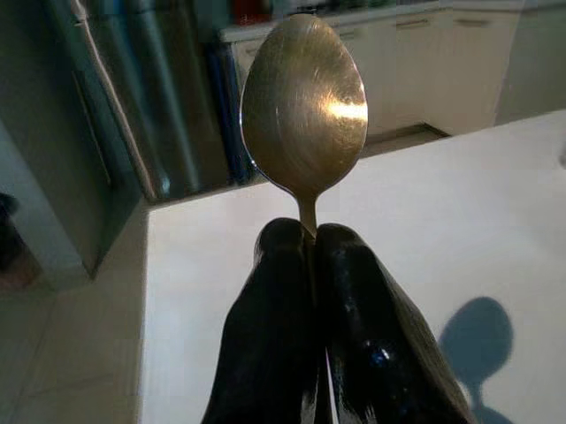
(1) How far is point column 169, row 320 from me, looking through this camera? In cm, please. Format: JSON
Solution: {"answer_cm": 25.1}
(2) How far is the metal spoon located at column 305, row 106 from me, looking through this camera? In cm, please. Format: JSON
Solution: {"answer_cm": 11.5}
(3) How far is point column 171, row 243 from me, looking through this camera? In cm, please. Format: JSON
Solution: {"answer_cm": 32.6}
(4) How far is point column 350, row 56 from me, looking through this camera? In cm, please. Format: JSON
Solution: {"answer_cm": 12.1}
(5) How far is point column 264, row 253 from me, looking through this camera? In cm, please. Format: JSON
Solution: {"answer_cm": 7.9}
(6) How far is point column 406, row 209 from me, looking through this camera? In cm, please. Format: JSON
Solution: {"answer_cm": 33.3}
